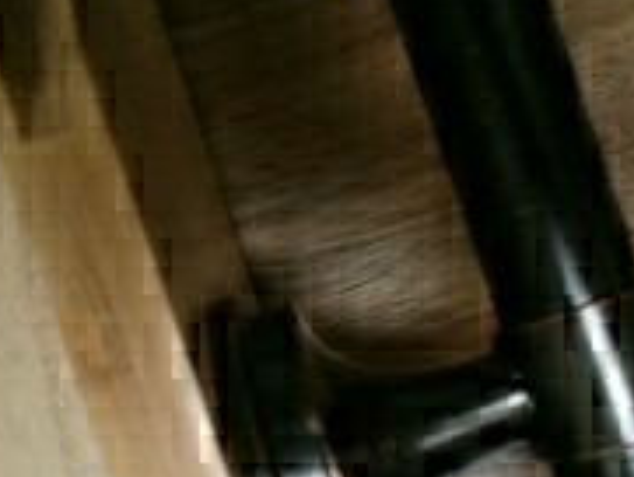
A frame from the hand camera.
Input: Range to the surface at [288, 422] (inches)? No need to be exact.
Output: ~6 inches
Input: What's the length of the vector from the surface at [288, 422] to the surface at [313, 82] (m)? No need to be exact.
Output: ~0.09 meters
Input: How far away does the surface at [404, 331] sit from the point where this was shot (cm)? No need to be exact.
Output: ~21 centimeters
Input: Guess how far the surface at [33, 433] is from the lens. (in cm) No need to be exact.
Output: ~22 centimeters
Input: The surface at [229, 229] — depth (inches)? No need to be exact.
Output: ~8 inches
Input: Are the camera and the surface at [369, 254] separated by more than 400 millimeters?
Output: No
